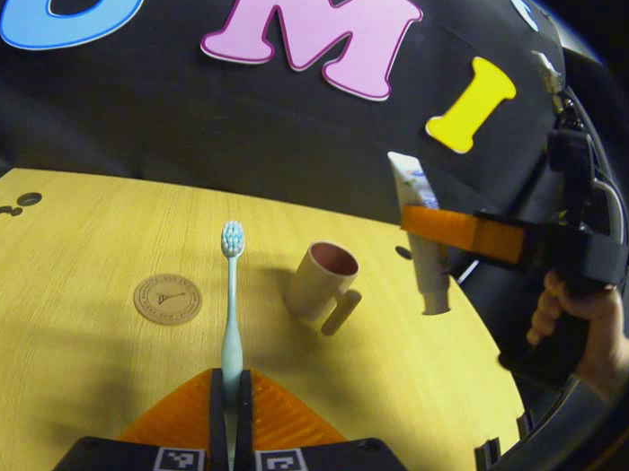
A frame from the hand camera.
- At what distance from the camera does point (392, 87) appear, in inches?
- Around 19.3 inches
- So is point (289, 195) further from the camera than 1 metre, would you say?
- Nope
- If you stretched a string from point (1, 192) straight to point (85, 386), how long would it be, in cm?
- Around 49.3 centimetres
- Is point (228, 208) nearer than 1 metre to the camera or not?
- Yep
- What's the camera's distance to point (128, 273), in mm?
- Around 323 millimetres
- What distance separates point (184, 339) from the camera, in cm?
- Around 28.1 centimetres
